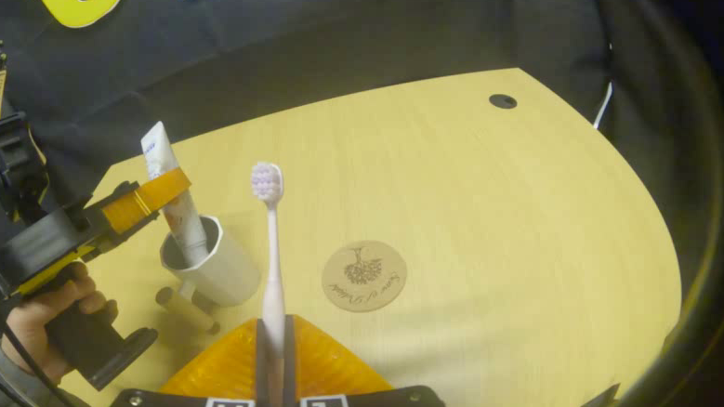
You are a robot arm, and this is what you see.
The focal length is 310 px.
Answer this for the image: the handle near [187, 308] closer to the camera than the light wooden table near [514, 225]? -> yes
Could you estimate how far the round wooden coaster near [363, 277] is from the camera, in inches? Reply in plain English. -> Approximately 13.1 inches.
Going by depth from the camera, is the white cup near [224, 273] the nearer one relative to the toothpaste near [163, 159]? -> no
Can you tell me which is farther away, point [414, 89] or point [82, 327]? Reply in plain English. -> I'd go with point [414, 89].
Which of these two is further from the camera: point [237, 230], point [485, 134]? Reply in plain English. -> It would be point [485, 134].
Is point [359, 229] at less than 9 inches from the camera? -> no
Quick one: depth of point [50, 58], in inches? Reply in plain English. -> That's 15.2 inches.
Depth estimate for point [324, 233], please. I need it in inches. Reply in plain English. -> 15.2 inches from the camera.
